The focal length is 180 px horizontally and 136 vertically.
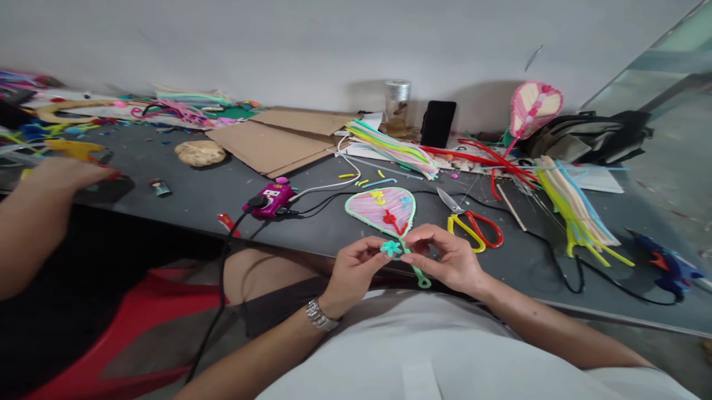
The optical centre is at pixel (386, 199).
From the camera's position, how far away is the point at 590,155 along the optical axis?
504 mm

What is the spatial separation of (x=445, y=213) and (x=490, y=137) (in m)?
0.373

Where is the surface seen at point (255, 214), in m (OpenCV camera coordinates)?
(-0.265, 0.040, 0.365)

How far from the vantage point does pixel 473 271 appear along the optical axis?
8.65 inches

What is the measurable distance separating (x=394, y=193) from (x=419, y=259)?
0.232 metres

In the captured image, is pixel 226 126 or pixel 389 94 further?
pixel 226 126

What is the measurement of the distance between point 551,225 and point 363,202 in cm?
41.5

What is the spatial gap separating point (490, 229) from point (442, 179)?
197 mm

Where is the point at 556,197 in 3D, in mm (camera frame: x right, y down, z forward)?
(388, -5, 417)

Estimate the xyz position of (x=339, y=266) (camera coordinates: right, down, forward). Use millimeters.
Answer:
(-66, 123, 247)

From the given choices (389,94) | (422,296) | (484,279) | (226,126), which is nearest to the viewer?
(484,279)

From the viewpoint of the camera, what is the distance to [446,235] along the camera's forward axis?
226mm

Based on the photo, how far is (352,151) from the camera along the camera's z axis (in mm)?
533

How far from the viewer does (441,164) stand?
50.7 cm

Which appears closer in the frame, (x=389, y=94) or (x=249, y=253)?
(x=249, y=253)

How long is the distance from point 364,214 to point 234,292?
0.306 metres

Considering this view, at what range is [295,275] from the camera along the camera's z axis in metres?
0.369

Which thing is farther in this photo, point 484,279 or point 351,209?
point 351,209

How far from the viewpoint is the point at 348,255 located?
10.11 inches

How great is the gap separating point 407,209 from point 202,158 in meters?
0.552

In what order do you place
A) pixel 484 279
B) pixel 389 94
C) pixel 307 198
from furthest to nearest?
pixel 389 94, pixel 307 198, pixel 484 279

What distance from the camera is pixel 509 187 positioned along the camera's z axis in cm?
47.2

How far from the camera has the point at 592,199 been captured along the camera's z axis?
44.2cm
